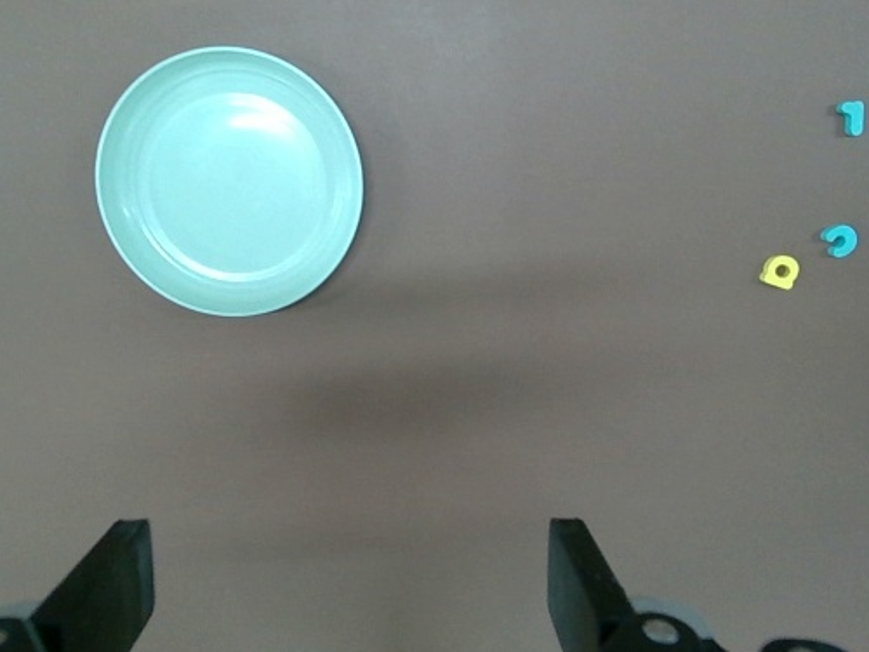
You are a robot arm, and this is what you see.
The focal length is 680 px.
For a straight-on approach to the plate at (228, 167), what lateral and vertical repositioning does the gripper need first? Tell me briefly.
11.7 cm to the left and 11.6 cm up, roughly.

How far is the plate at (228, 167) in front of your fingers, counting only the direction they point? Tell me briefly.
About 35.9 cm, forward only.

